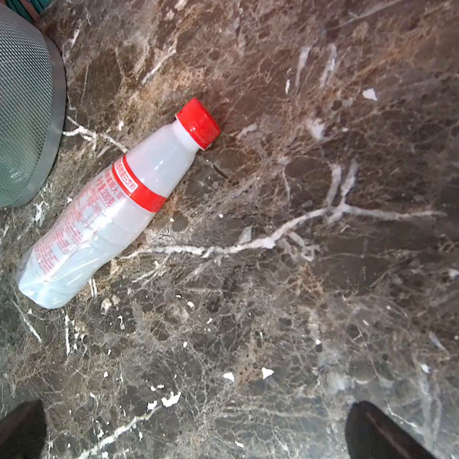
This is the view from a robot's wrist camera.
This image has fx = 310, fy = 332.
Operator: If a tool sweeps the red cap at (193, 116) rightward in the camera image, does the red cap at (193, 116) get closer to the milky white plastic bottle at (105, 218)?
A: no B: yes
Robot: A
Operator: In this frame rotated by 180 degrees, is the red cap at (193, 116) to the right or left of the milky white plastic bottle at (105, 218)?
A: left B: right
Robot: A
